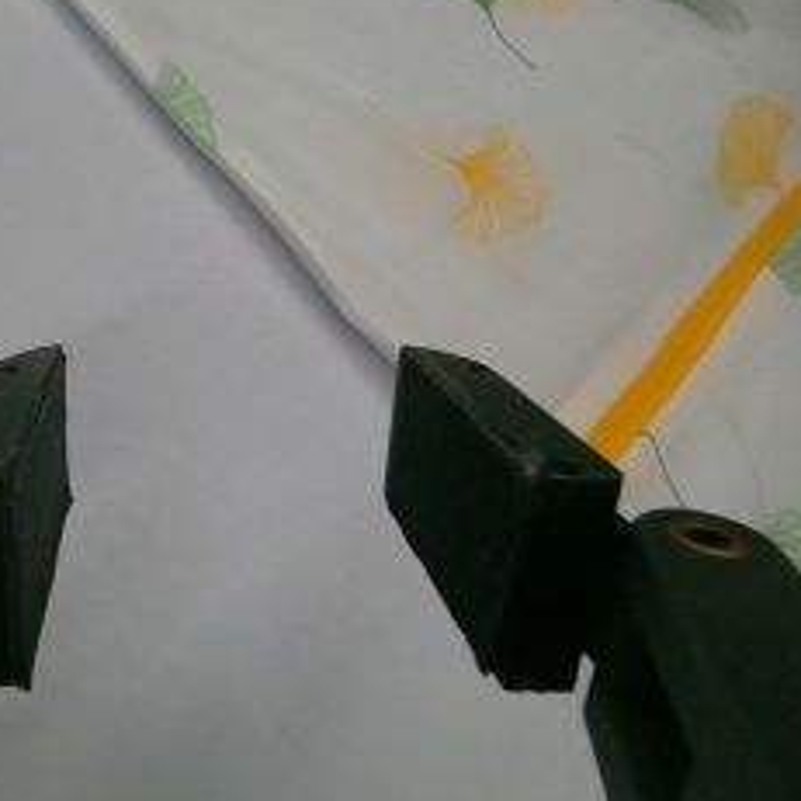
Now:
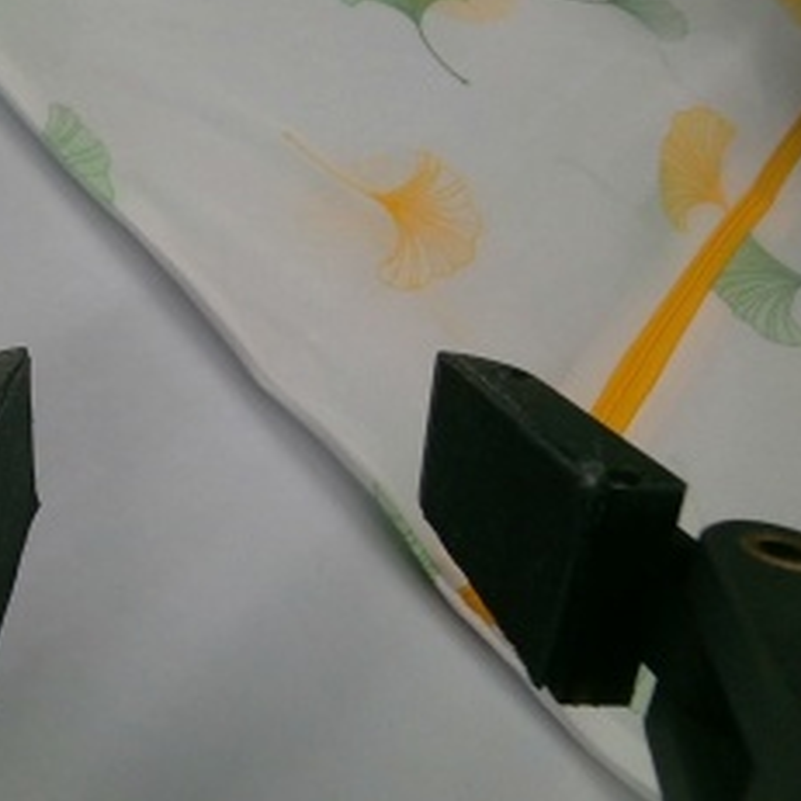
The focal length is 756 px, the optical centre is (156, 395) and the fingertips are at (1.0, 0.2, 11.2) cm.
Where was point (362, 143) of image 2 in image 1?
[437, 113]
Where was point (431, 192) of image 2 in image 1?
[501, 160]
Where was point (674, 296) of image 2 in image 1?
[728, 270]
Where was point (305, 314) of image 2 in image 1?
[386, 258]
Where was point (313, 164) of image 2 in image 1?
[393, 129]
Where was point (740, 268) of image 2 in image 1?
[794, 247]
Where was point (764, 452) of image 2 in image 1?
out of view
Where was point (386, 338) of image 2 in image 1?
[460, 285]
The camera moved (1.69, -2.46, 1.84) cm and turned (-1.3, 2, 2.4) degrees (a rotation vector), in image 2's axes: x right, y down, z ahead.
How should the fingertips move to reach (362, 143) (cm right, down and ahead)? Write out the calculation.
Match in image 1: (437, 113)
Lens distortion: small
Corrected for the turn = (437, 113) rotated by (1.3, -2, -2.4) degrees = (397, 86)
Shift in y = 86 - 143 = -57 px
Pixels from centre = 86 - 395 = -309 px
Depth = (focal length × move down - pixels from centre × move ahead) / shift = (756 × (-2.46) - (-309) × 1.84) / (-57) = (-1859.76 - (-568.56)) / (-57) = -1291.2 / (-57) = 22.7 cm
Right of the camera = (x - centre x) × depth / focal length = (362 - 156) × 22.7 / 756 = 6.2 cm
Down from the camera = (y - centre y) × depth / focal length = (143 - 395) × 22.7 / 756 = -7.6 cm
Offset = (right, down, depth) - fingertips = (6.2, -7.6, 22.7) - (1.0, 0.2, 11.2) = (5.2, -7.8, 11.5) cm
Would the fingertips close on that exact spot? no
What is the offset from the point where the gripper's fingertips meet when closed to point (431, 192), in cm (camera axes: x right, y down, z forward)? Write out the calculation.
Match in image 1: (501, 160)
Lens distortion: small
Corrected for the turn = (501, 160) rotated by (1.3, -2, -2.4) degrees = (462, 131)
Shift in y = 131 - 192 = -61 px
Pixels from centre = 131 - 395 = -264 px
Depth = (focal length × move down - pixels from centre × move ahead) / shift = (756 × (-2.46) - (-264) × 1.84) / (-61) = (-1859.76 - (-485.76)) / (-61) = -1374 / (-61) = 22.5 cm
Right of the camera = (x - centre x) × depth / focal length = (431 - 156) × 22.5 / 756 = 8.2 cm
Down from the camera = (y - centre y) × depth / focal length = (192 - 395) × 22.5 / 756 = -6.0 cm
Offset = (right, down, depth) - fingertips = (8.2, -6.0, 22.5) - (1.0, 0.2, 11.2) = (7.2, -6.2, 11.3) cm
Would the fingertips close on that exact spot? no
